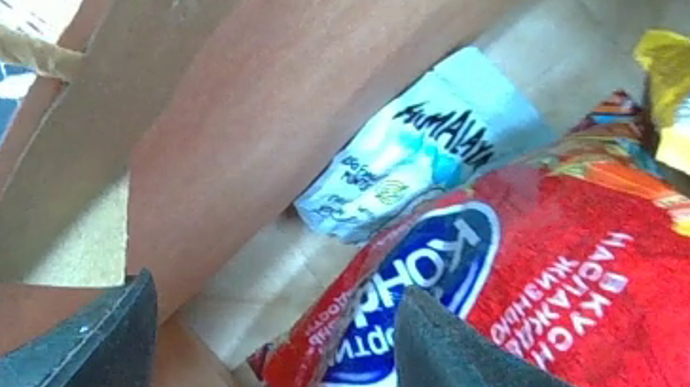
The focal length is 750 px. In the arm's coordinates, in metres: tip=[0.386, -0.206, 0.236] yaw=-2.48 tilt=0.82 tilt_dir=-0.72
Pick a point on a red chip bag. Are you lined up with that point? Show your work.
Red chip bag: pixel (607, 279)
Where the gripper would land if lowered vertically: (357, 221)
Offset right in the image ≈ 0.079 m
Offset up in the image ≈ -0.006 m
Image right, in the arm's axes = (cos(yaw), sin(yaw)) = (cos(-2.48), sin(-2.48)) = (-0.789, -0.614)
Image up, in the arm's axes = (-sin(yaw), cos(yaw)) = (0.614, -0.789)
Move = offset right · image right + offset up · image up = 0.079 · (-0.789, -0.614) + (-0.006) · (0.614, -0.789) = (-0.066, -0.044) m
New position = tip + move = (0.386, -0.206) + (-0.066, -0.044) = (0.320, -0.250) m
Distance to move = √((-0.066)² + (-0.044)²) = 0.079 m
Lined up (within 0.02 m)? 0.079 ≥ 0.02, so no
